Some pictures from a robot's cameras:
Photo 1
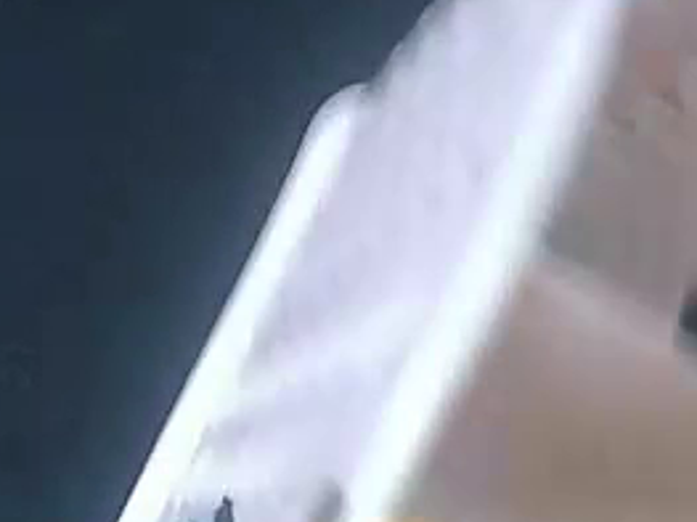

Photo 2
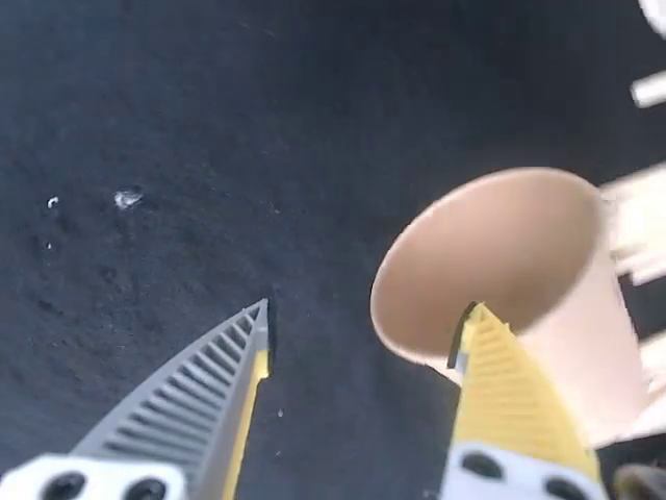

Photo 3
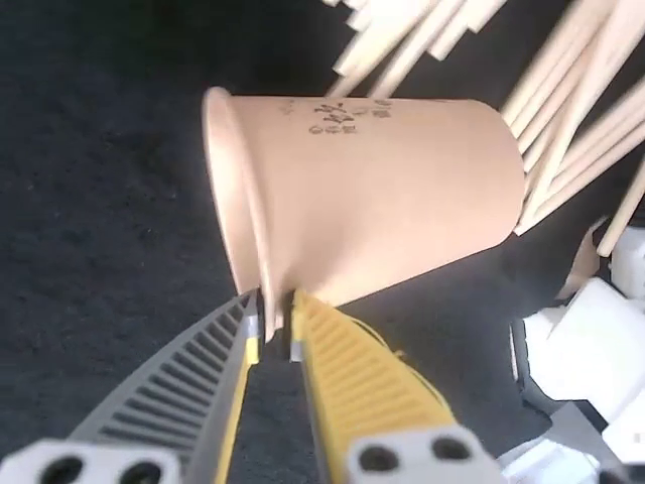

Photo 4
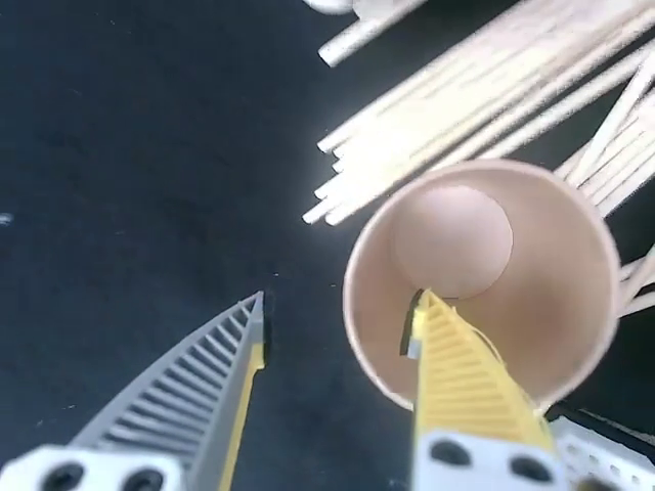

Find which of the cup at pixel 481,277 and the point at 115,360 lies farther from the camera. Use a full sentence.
Checking the cup at pixel 481,277 against the point at 115,360, the farther from the camera turns out to be the point at 115,360.

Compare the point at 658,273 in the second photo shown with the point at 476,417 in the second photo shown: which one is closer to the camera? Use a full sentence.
Between the point at 658,273 in the second photo shown and the point at 476,417 in the second photo shown, the lens is nearest to the point at 476,417 in the second photo shown.

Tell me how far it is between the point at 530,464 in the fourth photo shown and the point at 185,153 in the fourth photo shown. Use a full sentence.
Going straight from the point at 530,464 in the fourth photo shown to the point at 185,153 in the fourth photo shown covers 20.6 cm.

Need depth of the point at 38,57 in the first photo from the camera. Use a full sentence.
The camera is separated from the point at 38,57 in the first photo by 35.6 cm.

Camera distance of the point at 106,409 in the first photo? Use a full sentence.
The point at 106,409 in the first photo appears at a camera distance of 30.4 cm.

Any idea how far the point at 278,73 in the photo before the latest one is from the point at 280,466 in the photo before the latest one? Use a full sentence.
The estimated distance from the point at 280,466 in the photo before the latest one to the point at 278,73 in the photo before the latest one is 20.7 cm.

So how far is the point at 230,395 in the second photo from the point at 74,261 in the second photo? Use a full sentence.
A straight line from the point at 230,395 in the second photo to the point at 74,261 in the second photo would be 13.1 cm long.

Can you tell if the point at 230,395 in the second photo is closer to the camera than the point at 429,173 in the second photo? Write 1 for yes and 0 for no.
1

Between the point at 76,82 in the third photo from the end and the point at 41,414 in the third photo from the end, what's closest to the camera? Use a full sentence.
In the depth comparison of the point at 76,82 in the third photo from the end and the point at 41,414 in the third photo from the end, the closer one is the point at 76,82 in the third photo from the end.

